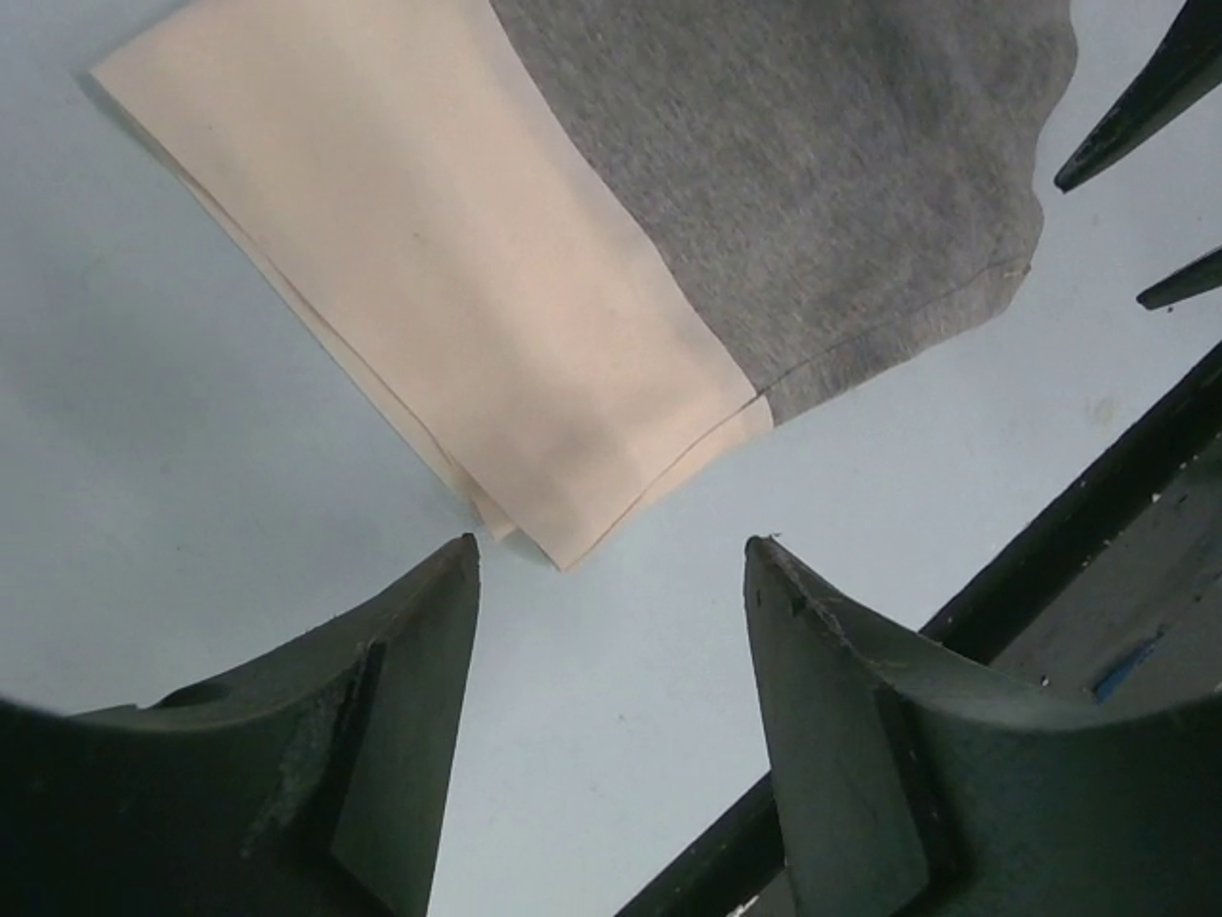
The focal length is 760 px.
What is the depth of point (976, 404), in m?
0.262
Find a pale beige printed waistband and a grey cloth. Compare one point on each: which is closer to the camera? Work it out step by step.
Pale beige printed waistband: pixel (375, 144), depth ≈ 16.9 cm
Grey cloth: pixel (821, 161), depth ≈ 21.6 cm
Comparison: 16.9 < 21.6
Closer: pale beige printed waistband
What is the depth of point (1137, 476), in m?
0.309
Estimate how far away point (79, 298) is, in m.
0.152
